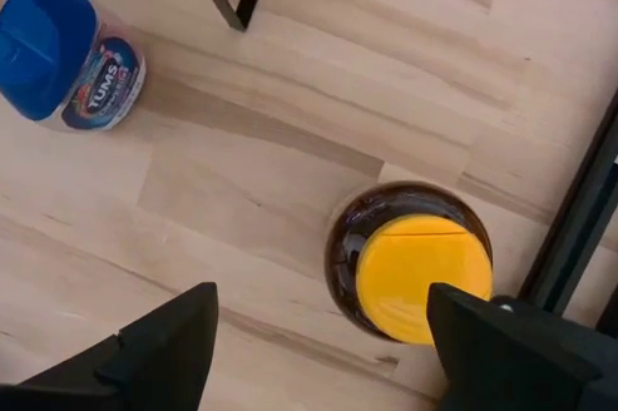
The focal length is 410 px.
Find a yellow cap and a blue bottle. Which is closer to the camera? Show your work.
Yellow cap: pixel (421, 251), depth ≈ 14.4 cm
Blue bottle: pixel (62, 60), depth ≈ 20.3 cm
Compare the depths: 14.4 < 20.3
Closer: yellow cap
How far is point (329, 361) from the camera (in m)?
0.290
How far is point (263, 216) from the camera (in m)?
0.284
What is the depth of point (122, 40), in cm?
24.1
